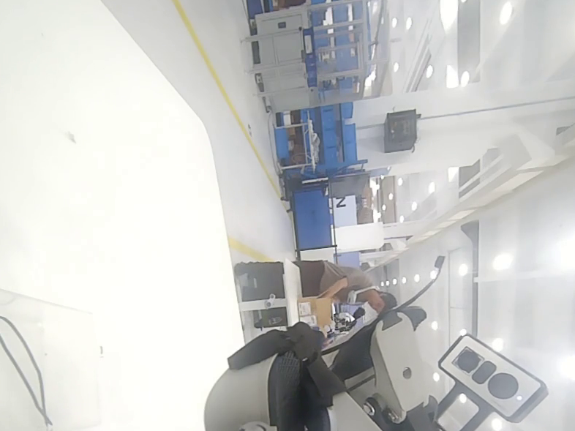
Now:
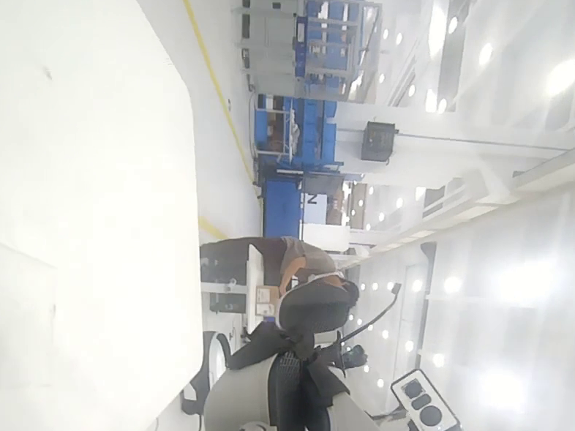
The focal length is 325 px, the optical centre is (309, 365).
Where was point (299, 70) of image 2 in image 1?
[311, 80]
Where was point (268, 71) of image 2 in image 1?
[282, 88]
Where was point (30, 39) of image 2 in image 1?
[51, 111]
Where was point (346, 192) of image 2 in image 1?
[374, 189]
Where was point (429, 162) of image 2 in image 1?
[458, 140]
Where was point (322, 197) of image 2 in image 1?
[351, 198]
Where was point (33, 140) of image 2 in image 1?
[64, 200]
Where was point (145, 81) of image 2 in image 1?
[162, 125]
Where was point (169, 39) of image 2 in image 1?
[187, 82]
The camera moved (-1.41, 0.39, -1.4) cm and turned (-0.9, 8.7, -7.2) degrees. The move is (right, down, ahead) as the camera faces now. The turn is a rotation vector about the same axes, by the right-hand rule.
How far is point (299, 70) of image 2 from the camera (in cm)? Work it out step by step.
Match in image 1: (311, 80)
Lens distortion: small
Without the rotation = (311, 80) rotated by (0.9, -8.7, 7.2) degrees = (298, 70)
Shift in x = 298 − 299 = -1 px, too small to triangulate
Estimated depth ≈ 463.5 cm
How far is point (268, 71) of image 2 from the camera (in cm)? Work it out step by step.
Match in image 1: (282, 88)
Lens distortion: small
Without the rotation = (282, 88) rotated by (0.9, -8.7, 7.2) degrees = (268, 70)
Shift in y = 70 − 71 = -1 px, too small to triangulate
Estimated depth ≈ 461.9 cm
